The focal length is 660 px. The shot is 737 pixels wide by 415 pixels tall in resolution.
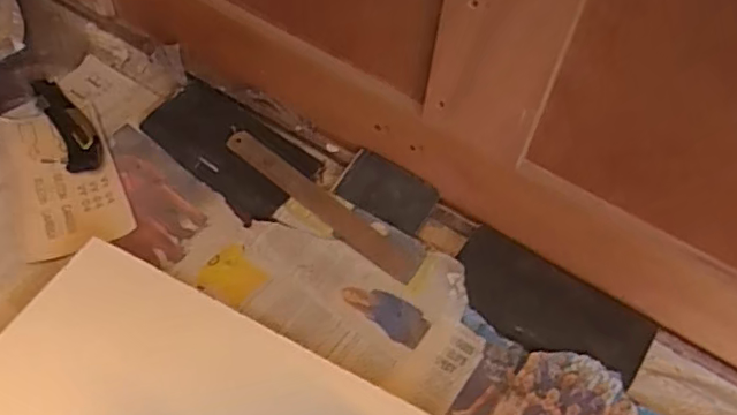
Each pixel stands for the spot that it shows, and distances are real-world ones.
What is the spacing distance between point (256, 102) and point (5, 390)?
370mm

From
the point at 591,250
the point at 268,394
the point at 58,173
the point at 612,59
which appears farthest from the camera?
the point at 58,173

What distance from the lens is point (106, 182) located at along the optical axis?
2.202 ft

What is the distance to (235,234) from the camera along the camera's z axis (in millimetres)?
635

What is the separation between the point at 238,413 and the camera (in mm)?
540

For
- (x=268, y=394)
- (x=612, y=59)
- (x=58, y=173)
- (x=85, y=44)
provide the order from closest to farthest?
(x=612, y=59)
(x=268, y=394)
(x=58, y=173)
(x=85, y=44)

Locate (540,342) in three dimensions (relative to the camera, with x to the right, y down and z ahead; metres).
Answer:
(0.154, 0.121, 0.590)

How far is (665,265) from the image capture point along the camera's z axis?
1.865 feet

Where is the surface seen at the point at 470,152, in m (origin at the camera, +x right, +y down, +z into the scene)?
(0.094, -0.050, 0.607)

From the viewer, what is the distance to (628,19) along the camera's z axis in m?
0.45

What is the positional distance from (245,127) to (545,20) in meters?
0.36

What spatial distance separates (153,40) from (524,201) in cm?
47.0

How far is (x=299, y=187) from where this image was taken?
2.204 ft

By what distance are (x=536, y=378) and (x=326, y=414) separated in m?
0.19

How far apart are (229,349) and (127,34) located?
443mm

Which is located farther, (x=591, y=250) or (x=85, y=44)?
(x=85, y=44)

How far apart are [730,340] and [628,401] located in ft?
0.34

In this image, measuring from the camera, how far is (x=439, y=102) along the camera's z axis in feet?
1.90

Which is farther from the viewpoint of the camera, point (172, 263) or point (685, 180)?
point (172, 263)

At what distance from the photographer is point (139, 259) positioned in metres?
0.61

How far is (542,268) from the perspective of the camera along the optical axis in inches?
24.76

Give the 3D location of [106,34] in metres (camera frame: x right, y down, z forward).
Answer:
(-0.319, -0.211, 0.803)

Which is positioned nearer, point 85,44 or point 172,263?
point 172,263
